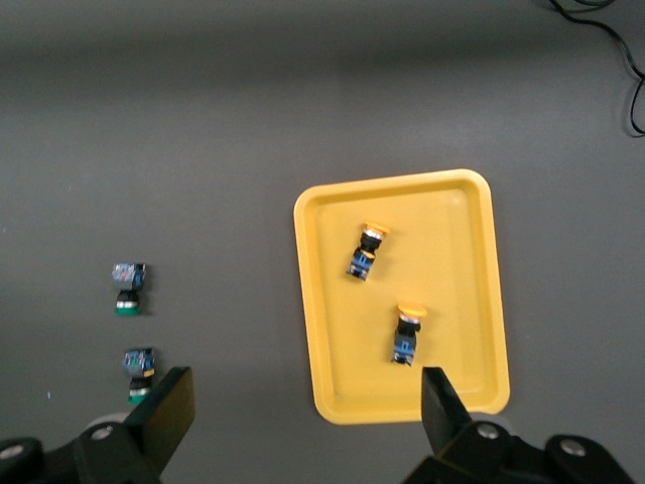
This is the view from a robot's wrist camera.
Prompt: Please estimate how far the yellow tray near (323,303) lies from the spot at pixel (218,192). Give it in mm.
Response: 229

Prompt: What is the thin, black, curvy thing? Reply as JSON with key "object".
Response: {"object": "cable"}

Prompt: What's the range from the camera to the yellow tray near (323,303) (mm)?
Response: 570

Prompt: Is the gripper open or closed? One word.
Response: Open

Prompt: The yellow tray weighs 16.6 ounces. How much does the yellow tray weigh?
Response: The yellow tray weighs 16.6 ounces.

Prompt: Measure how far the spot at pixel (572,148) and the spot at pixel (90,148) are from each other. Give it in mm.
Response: 715

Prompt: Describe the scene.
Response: A yellow tray holding two small dark and blue objects with yellow ends sits on a grey surface. Two similar objects with green ends lie to the left of it. Black gripper fingers show along the bottom edge, and a black cable is in the top right corner.

